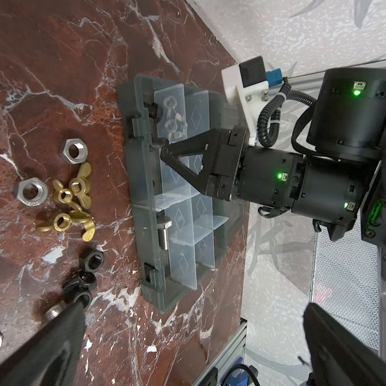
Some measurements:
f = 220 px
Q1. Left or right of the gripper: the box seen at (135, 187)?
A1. Left

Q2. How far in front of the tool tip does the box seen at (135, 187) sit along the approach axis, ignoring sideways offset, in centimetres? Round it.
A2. 20 centimetres

